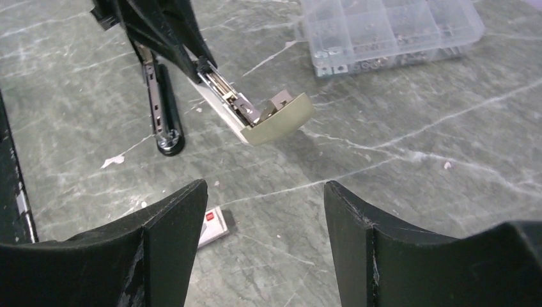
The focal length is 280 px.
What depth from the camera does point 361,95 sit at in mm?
358

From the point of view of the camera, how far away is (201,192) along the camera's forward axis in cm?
14.2

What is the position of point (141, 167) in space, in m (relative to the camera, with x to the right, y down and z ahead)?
(-0.176, 0.021, 0.363)

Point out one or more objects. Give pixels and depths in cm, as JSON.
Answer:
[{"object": "box", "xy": [213, 225], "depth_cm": 30.1}]

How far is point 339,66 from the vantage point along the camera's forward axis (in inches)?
13.32

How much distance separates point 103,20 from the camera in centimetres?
24.5

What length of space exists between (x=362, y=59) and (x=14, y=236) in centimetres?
48.8

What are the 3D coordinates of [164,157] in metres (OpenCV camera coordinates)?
(-0.146, 0.007, 0.364)

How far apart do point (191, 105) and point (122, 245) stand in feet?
1.124

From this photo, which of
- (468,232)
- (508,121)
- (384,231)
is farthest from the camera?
(508,121)

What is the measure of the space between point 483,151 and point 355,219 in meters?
0.300

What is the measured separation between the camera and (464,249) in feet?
0.144

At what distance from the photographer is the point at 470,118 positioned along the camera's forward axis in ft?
1.069

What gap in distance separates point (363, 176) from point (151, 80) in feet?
1.017

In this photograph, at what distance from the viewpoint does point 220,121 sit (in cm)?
37.3

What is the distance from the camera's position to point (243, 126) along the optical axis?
0.249m

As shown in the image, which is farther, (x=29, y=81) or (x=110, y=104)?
(x=29, y=81)
